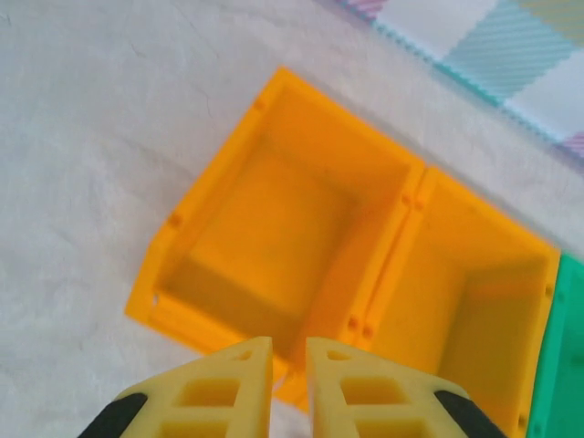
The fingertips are one hundred seventy-six millimetres off the table.
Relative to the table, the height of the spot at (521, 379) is seventy-eight millimetres.
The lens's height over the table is two hundred seventy-one millimetres.
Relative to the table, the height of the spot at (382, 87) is zero millimetres.
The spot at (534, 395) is seventy-nine millimetres above the table.
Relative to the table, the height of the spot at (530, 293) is seventy-one millimetres.
